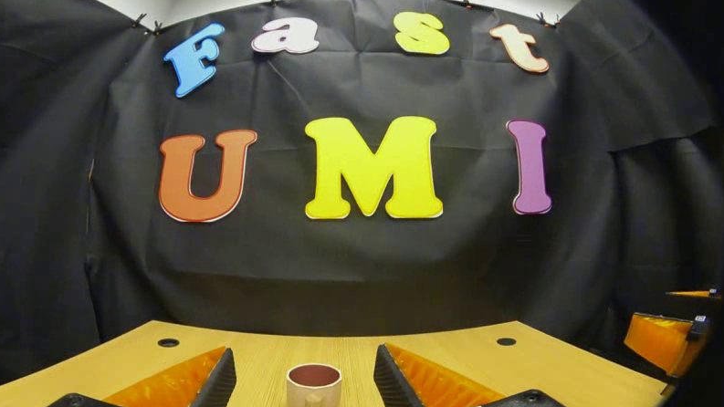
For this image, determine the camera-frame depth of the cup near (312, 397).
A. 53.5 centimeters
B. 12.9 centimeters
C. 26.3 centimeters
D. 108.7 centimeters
C.
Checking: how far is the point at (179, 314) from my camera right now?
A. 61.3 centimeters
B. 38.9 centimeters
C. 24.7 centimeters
A.
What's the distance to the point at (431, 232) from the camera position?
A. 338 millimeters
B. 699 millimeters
B.
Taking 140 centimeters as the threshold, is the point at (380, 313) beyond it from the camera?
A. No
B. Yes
A.
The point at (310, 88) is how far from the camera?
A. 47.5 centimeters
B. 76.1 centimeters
B.
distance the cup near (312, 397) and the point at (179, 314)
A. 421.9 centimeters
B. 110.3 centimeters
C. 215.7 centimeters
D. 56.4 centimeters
D.
